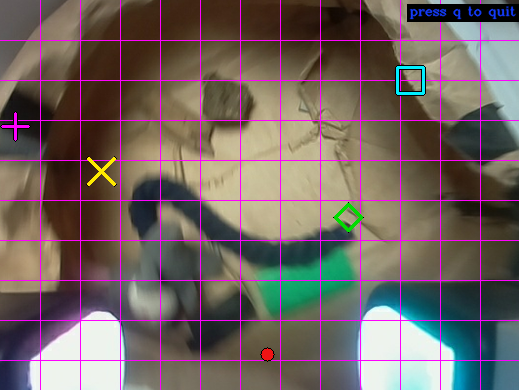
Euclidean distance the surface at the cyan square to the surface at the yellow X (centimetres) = 21.3
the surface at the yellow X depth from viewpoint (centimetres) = 23.9
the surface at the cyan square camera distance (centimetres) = 14.0
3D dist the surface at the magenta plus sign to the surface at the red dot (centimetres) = 20.1
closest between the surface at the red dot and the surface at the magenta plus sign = surface at the magenta plus sign
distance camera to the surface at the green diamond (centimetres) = 22.6
